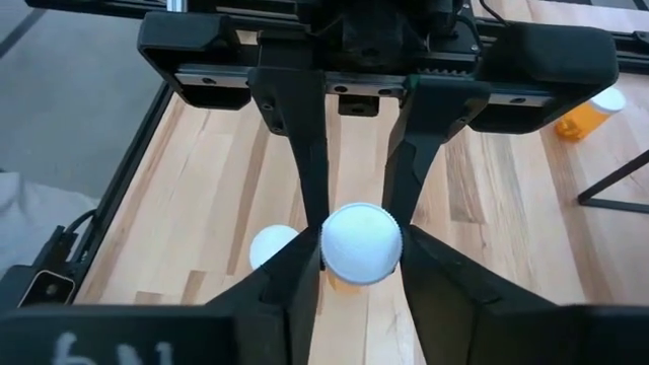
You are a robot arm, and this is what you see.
<question>The orange medicine bottle is fixed. To meet it, should the white cap at (x=361, y=243) go farther from the camera or closer to the camera? Reply with one of those two words.</question>
<answer>Farther.</answer>
<question>Going by the image alone, is the white cap at (x=361, y=243) on the right or the left of the orange medicine bottle?</question>
<answer>Left.</answer>
<question>quick one: in the image, would the white cap at (x=361, y=243) go down or up to get to the orange medicine bottle?</question>
<answer>Up.</answer>
